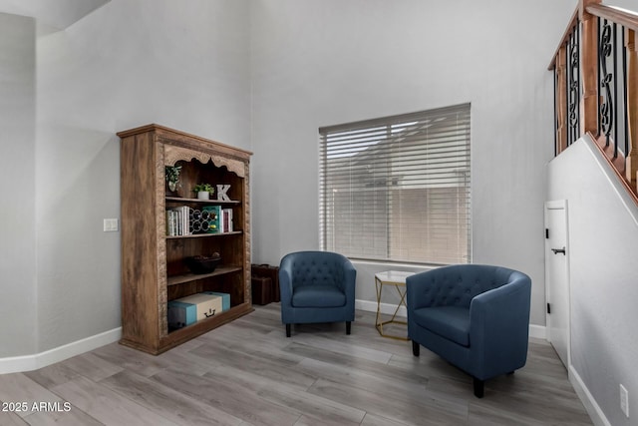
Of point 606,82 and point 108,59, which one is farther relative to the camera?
point 108,59

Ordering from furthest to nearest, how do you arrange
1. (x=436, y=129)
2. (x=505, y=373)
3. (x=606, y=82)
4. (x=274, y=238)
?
(x=274, y=238) → (x=436, y=129) → (x=505, y=373) → (x=606, y=82)

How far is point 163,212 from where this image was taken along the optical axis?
8.82ft

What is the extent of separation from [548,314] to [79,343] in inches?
170

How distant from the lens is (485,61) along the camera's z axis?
10.0ft

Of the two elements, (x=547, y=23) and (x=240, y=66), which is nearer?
(x=547, y=23)

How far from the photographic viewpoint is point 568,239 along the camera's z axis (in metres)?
2.10

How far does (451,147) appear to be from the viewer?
329cm

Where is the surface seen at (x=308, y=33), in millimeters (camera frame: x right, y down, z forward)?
(-148, -2530, 4082)

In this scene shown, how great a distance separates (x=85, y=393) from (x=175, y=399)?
26.2 inches

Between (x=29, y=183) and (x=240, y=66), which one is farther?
(x=240, y=66)

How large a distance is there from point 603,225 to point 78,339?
3.97 metres

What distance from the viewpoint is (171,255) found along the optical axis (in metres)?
3.29

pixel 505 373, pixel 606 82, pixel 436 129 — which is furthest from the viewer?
pixel 436 129

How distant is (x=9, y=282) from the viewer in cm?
229

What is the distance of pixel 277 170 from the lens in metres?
4.31

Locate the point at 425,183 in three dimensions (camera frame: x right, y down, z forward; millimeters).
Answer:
(1254, -353, 3420)

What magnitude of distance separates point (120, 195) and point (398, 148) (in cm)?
310

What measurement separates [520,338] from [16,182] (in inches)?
158

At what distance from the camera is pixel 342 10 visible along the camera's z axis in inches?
151

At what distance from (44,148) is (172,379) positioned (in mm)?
2151

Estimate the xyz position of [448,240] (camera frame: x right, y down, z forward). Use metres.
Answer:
(1.47, 0.32, 3.30)

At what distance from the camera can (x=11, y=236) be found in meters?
2.29
